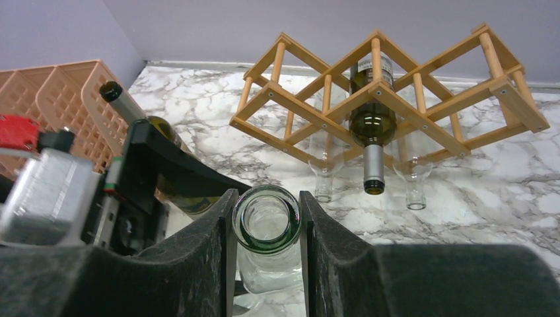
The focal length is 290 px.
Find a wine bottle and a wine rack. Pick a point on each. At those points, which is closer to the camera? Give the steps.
Wine bottle: at (372, 117), depth ≈ 43.3 cm
Wine rack: at (524, 118), depth ≈ 39.3 cm
Comparison: 39.3 < 43.3
Closer to the camera: wine rack
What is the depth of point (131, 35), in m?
0.866
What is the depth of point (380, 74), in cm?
39.8
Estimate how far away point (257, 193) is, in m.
0.127
